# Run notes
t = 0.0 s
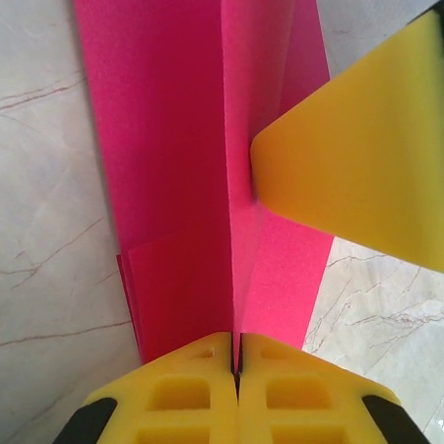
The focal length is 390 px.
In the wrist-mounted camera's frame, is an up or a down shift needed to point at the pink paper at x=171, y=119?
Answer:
up
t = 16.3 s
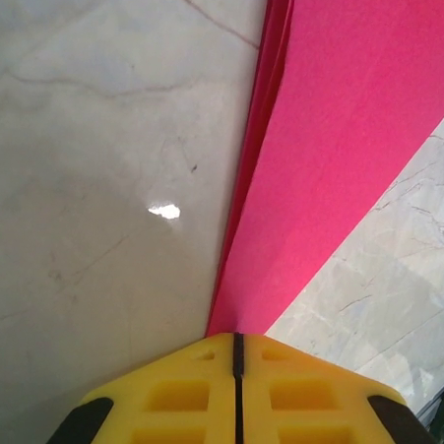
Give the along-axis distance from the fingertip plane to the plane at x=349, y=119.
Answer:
about 2.0 cm
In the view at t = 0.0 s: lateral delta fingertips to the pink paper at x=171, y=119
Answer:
1.6 cm left
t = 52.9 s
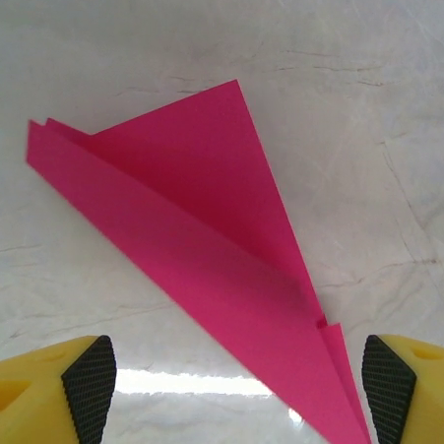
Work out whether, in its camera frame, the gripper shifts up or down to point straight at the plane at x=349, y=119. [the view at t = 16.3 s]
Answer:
up
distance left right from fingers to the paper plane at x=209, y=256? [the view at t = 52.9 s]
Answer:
1.0 cm left
